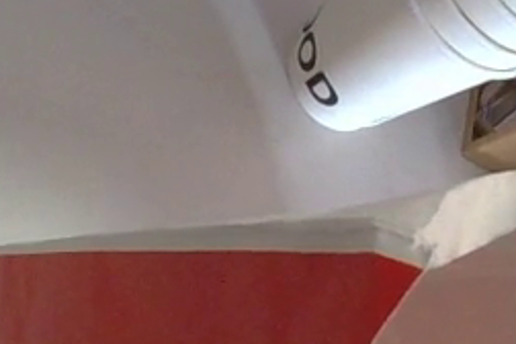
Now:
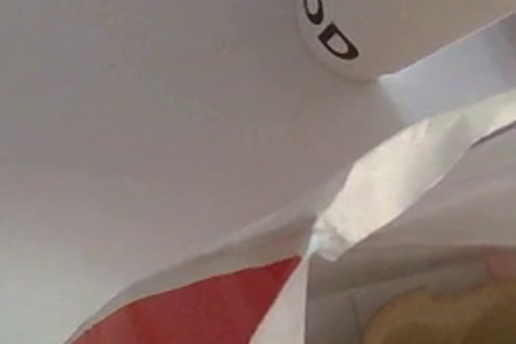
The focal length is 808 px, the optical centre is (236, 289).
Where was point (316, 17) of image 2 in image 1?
[307, 65]
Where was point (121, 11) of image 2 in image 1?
[147, 23]
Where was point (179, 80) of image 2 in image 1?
[184, 91]
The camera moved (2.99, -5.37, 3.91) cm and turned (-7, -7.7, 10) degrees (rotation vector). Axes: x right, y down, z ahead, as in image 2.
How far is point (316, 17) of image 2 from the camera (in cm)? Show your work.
In image 1: (307, 65)
Lens distortion: small
Corrected for the turn = (307, 65) rotated by (7, 7.7, -10) degrees = (372, -70)
Parallax in y = -70 - 17 = -87 px
Pixels from centre = -70 - 289 = -359 px
Depth = (focal length × move down - pixels from centre × move ahead) / parallax = (808 × (-5.37) - (-359) × 3.91) / (-87) = (-4338.96 - (-1403.69)) / (-87) = -2935.27 / (-87) = 33.7 cm
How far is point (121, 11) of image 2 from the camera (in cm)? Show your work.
In image 1: (147, 23)
Lens distortion: small
Corrected for the turn = (147, 23) rotated by (7, 7.7, -10) degrees = (199, -77)
Parallax in y = -77 - 11 = -88 px
Pixels from centre = -77 - 289 = -366 px
Depth = (focal length × move down - pixels from centre × move ahead) / parallax = (808 × (-5.37) - (-366) × 3.91) / (-88) = (-4338.96 - (-1431.06)) / (-88) = -2907.9 / (-88) = 33.0 cm
